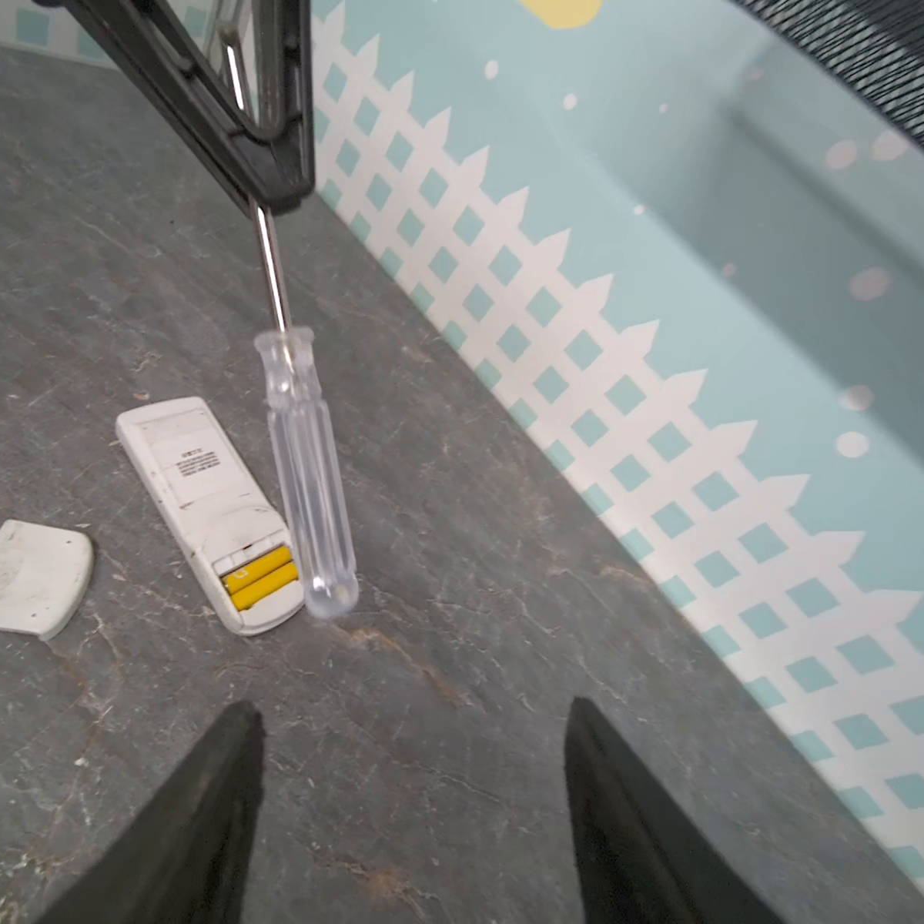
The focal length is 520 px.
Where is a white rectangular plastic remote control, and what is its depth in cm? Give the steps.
Pixel: (222, 517)
Opposite edges: (157, 403), (281, 621)
Span in the image = sqrt((281 - 157)^2 + (621 - 403)^2) = 251 px
Actual span ≈ 14.7 cm
Distance = focal length * actual span / span in the image = 520 * 14.7 / 251 = 30.5 cm
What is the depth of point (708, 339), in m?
0.471
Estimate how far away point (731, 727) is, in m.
0.451
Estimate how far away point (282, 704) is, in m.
0.273
